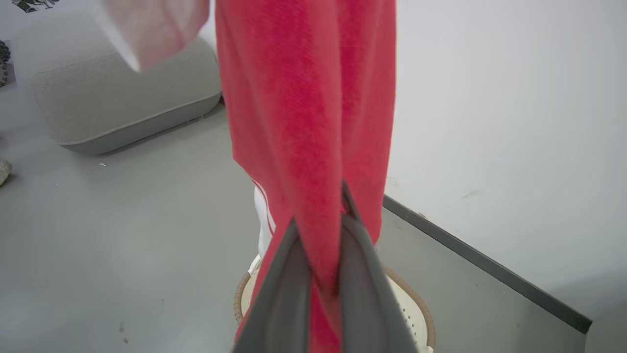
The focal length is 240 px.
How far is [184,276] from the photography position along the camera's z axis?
0.538 metres

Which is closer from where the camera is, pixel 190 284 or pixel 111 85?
pixel 190 284

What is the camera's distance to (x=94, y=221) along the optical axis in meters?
0.592

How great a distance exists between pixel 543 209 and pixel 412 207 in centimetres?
27.2

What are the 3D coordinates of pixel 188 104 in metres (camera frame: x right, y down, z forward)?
(-0.435, -0.241, 0.819)

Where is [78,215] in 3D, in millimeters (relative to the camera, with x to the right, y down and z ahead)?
(-619, 108, 601)

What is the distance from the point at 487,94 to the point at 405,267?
1.454ft

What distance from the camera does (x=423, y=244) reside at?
662 millimetres

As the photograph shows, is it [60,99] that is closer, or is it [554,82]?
[554,82]

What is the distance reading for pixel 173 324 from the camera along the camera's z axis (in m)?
0.472

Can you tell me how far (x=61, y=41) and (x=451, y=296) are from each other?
1128 mm

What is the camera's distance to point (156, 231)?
602 mm

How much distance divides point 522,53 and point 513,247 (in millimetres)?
376

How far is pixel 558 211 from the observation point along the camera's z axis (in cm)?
40.1

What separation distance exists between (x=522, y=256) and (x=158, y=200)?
0.895m

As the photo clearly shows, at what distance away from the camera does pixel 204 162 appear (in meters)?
0.778

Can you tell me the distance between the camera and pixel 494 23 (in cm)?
36.2

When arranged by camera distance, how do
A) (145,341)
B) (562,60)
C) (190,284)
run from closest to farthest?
(562,60)
(145,341)
(190,284)

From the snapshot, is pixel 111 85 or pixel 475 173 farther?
pixel 111 85

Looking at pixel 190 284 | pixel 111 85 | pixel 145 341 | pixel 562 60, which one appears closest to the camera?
pixel 562 60

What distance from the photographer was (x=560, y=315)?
0.466 m

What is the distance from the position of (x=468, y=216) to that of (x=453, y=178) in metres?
0.096

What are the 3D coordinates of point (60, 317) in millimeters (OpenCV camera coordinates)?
(-490, 275, 426)
